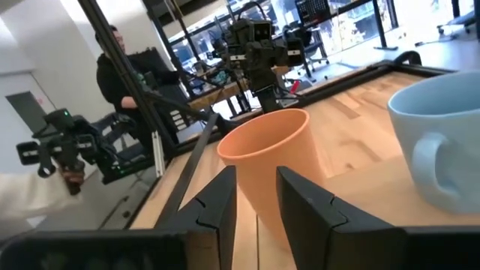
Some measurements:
- I need the approach-axis distance from the fingertips to the brown-orange cup.
- 6.9 cm
- I need the distance from the fingertips to the light-blue mug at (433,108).
- 22.3 cm
- How far must I translate sideways so my jaws align with the brown-orange cup?
- right: 1.8 cm
